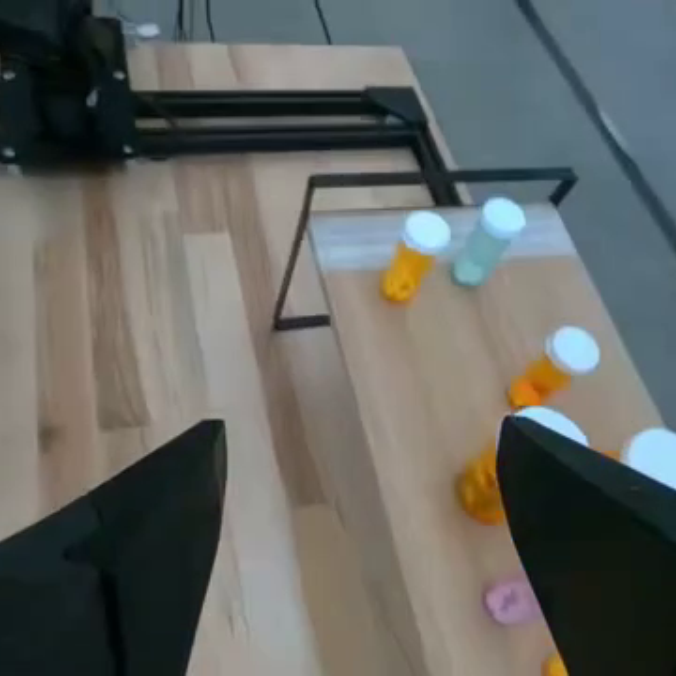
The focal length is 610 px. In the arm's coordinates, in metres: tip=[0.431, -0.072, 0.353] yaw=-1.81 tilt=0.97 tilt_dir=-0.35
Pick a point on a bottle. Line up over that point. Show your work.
Bottle: at (502, 216)
Going straight down, the gripper lands at: (241, 671)
Gap right in the image ~ 0.127 m
Gap up in the image ~ 0.220 m
Image right, in the arm's axes = (cos(yaw), sin(yaw)) = (cos(-1.81), sin(-1.81)) = (-0.237, -0.972)
Image up, in the arm's axes = (-sin(yaw), cos(yaw)) = (0.972, -0.237)
Move = gap right * image right + gap up * image up = 0.127 * (-0.237, -0.972) + 0.220 * (0.972, -0.237) = (0.184, -0.176) m
Goal = tip + move = (0.431, -0.072) + (0.184, -0.176) = (0.615, -0.248) m
Length of the move = sqrt(0.184**2 + (-0.176)**2) = 0.255 m
Lined up to begin with (within 0.02 m)? 0.255 >= 0.02, so no
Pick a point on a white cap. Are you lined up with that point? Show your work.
White cap: at (661, 453)
Going straight down, the gripper lands at: (241, 671)
Gap right in the image ~ 0.187 m
Gap up in the image ~ 0.076 m
Image right, in the arm's axes = (cos(yaw), sin(yaw)) = (cos(-1.81), sin(-1.81)) = (-0.237, -0.972)
Image up, in the arm's axes = (-sin(yaw), cos(yaw)) = (0.972, -0.237)
Move = gap right * image right + gap up * image up = 0.187 * (-0.237, -0.972) + 0.076 * (0.972, -0.237) = (0.030, -0.200) m
Goal = tip + move = (0.431, -0.072) + (0.030, -0.200) = (0.461, -0.272) m
Length of the move = sqrt(0.030**2 + (-0.200)**2) = 0.202 m
Lined up (within 0.02 m)? 0.202 >= 0.02, so no
